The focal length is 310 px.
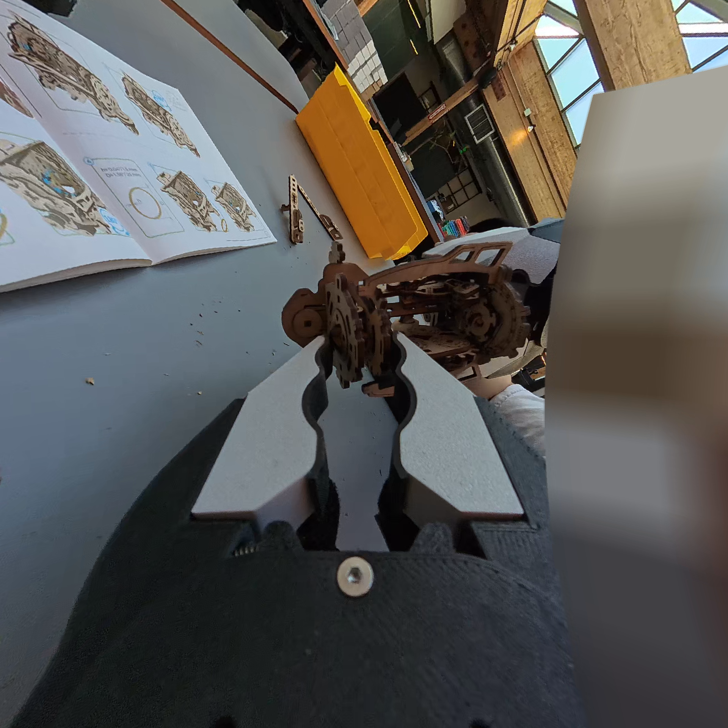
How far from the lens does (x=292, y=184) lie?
344mm

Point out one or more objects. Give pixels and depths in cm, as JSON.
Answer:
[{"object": "open instruction booklet", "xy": [130, 165], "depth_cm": 17.5}, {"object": "bench", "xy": [118, 374], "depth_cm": 13.5}, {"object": "yellow bins", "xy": [362, 165], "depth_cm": 51.9}, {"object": "wooden model", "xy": [417, 311], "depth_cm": 16.8}]

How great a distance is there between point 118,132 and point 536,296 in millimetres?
279

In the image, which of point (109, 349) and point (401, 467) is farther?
point (109, 349)

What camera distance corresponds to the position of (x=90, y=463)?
11.5 cm

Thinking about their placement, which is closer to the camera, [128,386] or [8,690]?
[8,690]

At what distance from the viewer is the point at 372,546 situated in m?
0.237

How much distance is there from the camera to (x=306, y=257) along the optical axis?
0.349m

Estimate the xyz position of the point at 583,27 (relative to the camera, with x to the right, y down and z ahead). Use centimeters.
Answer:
(229.3, -351.2, 318.7)

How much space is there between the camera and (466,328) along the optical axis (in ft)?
0.562

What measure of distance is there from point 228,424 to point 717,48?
7.013 metres

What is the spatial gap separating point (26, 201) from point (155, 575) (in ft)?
0.498

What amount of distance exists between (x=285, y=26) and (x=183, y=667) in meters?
3.104

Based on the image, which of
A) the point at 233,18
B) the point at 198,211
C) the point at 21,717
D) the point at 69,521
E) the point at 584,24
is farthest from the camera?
the point at 584,24

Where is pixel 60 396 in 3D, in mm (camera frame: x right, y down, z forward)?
(-114, 12, 115)

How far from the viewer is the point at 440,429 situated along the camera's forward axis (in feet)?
0.271

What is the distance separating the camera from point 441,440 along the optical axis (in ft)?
0.261

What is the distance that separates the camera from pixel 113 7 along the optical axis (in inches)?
9.22
